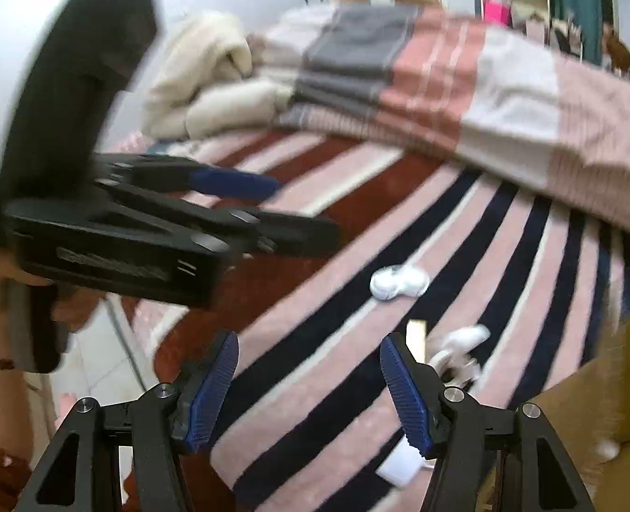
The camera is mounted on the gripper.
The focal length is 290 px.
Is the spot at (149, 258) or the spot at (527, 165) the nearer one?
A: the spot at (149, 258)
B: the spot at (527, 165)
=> A: the spot at (149, 258)
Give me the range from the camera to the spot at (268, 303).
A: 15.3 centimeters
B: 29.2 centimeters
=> B: 29.2 centimeters
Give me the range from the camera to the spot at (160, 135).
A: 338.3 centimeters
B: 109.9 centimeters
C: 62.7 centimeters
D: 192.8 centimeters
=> C: 62.7 centimeters
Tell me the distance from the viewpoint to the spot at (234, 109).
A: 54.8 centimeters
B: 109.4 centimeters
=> A: 54.8 centimeters
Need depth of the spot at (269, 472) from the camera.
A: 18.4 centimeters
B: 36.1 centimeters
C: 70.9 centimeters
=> A: 18.4 centimeters
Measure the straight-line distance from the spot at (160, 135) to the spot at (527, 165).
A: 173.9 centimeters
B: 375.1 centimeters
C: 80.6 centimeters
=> C: 80.6 centimeters
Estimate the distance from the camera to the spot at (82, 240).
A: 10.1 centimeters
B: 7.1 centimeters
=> B: 7.1 centimeters
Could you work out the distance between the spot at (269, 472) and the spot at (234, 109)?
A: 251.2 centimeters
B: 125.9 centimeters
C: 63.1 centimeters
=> C: 63.1 centimeters
